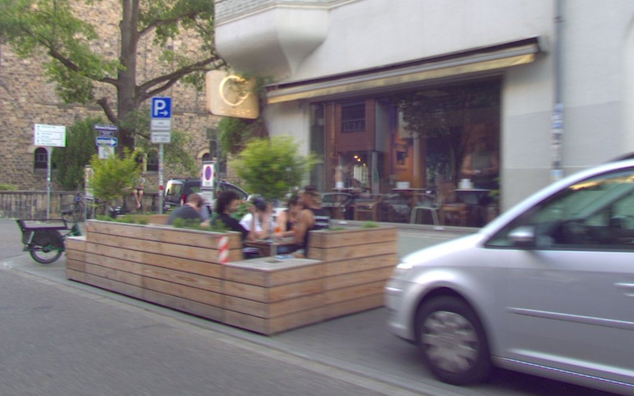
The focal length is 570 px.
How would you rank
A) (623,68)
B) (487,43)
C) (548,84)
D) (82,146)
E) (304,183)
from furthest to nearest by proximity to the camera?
(82,146) > (487,43) > (548,84) > (623,68) > (304,183)

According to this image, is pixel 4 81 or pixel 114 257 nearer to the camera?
pixel 114 257

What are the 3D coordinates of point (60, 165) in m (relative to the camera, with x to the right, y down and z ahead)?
(-16.10, -2.06, 38.49)

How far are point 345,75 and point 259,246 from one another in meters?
4.54

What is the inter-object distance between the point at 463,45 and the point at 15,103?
37.8 metres

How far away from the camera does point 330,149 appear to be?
11611 millimetres

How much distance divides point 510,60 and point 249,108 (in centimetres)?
593

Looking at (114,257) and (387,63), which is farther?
(387,63)

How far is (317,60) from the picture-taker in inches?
432

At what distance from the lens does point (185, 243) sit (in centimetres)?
649

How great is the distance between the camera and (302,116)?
37.2ft

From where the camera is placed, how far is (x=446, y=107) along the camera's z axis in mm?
15449

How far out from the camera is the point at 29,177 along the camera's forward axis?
39630mm

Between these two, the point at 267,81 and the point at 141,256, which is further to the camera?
the point at 267,81

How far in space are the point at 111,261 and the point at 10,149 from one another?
1411 inches

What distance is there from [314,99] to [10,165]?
34.3m

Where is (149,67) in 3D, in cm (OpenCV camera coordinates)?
(-1164, -898, 4169)

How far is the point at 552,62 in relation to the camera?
7.46 metres

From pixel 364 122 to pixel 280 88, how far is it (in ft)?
15.1

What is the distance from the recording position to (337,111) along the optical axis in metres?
10.9

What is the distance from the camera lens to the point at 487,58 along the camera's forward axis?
791cm

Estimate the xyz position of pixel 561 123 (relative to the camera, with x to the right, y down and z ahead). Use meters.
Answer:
(3.25, -0.95, 7.29)

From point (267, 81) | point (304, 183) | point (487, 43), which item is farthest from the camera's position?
point (267, 81)
